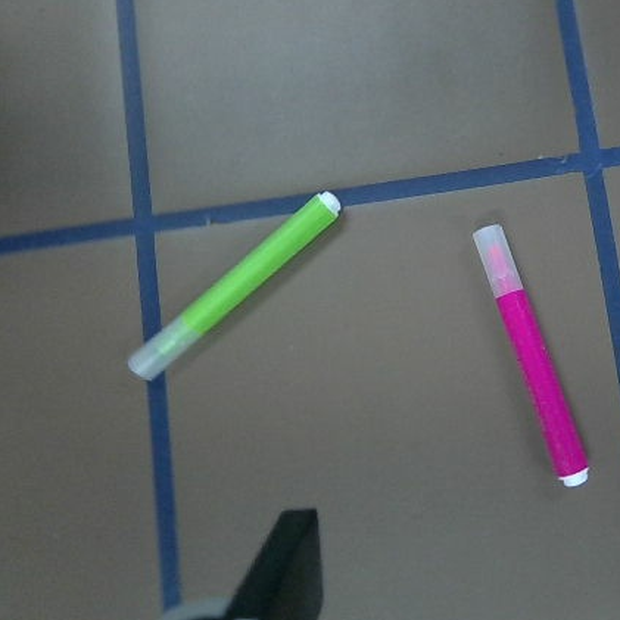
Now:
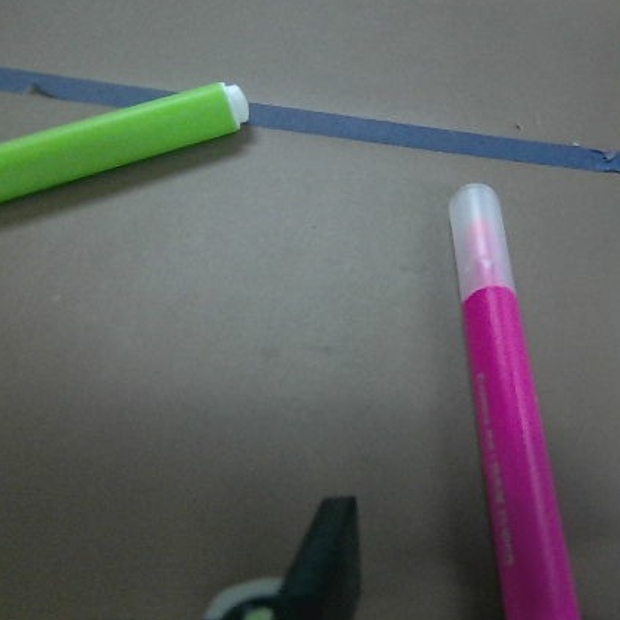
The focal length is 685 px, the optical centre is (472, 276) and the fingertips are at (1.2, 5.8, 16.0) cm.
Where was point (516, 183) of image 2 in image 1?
[508, 201]
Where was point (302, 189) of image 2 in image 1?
[387, 247]
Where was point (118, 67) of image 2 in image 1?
[249, 187]
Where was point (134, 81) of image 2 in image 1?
[263, 195]
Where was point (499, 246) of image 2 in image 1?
[509, 262]
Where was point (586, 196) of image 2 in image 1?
[553, 199]
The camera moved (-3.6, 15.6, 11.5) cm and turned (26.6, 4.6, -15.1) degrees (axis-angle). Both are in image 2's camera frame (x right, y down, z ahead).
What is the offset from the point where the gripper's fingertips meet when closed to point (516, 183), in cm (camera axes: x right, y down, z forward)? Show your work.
Same point in image 1: (508, 201)
Lens distortion: small
With the camera's turn undone = (508, 201) rotated by (-26.6, -4.6, 15.1) degrees = (428, 532)
Shift in y = 532 - 183 = 349 px
Pixels from centre = 532 - 276 = 256 px
Depth = (focal length · move down - pixels from centre · move ahead) / shift = (685 · 15.6 - 256 · 11.5) / 349 = (10686 - 2944) / 349 = 7742 / 349 = 22.2 cm
Right of the camera = (x - centre x) · depth / focal length = (516 - 472) · 22.2 / 685 = 1.4 cm
Down from the camera = (y - centre y) · depth / focal length = (183 - 276) · 22.2 / 685 = -3.0 cm
From the fingertips = (right, down, depth) - fingertips = (1.4, -3.0, 22.2) - (1.2, 5.8, 16.0) = (0.2, -8.8, 6.2) cm
Between the fingers? no
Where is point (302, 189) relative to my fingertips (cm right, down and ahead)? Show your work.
Same point in image 1: (387, 247)
Lens distortion: small
With the camera's turn undone = (387, 247) rotated by (-26.6, -4.6, 15.1) degrees = (287, 549)
Shift in y = 549 - 189 = 360 px
Pixels from centre = 549 - 276 = 273 px
Depth = (focal length · move down - pixels from centre · move ahead) / shift = (685 · 15.6 - 273 · 11.5) / 360 = (10686 - 3139.5) / 360 = 7546.5 / 360 = 21.0 cm
Right of the camera = (x - centre x) · depth / focal length = (302 - 472) · 21.0 / 685 = -5.2 cm
Down from the camera = (y - centre y) · depth / focal length = (189 - 276) · 21.0 / 685 = -2.7 cm
From the fingertips = (right, down, depth) - fingertips = (-5.2, -2.7, 21.0) - (1.2, 5.8, 16.0) = (-6.4, -8.5, 5.0) cm
Between the fingers? no
